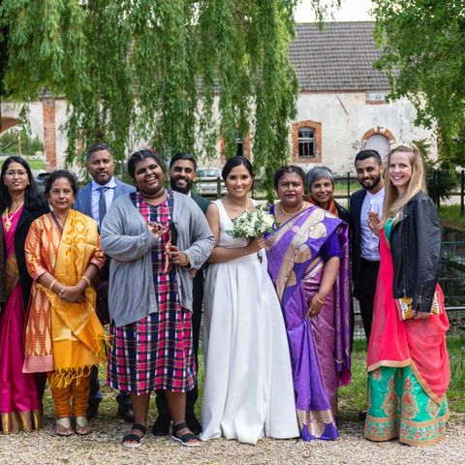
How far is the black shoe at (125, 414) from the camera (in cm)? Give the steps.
Edge pixels: (127, 404), (127, 422)
Physical size across the line of sight ≈ 13.8 cm
Size in pixels = 422 - 404 = 18 px
Focal length ≈ 780 px
Distance = focal length * physical size / size in pixels = 780 * 13.8 / 18 = 598.0 cm
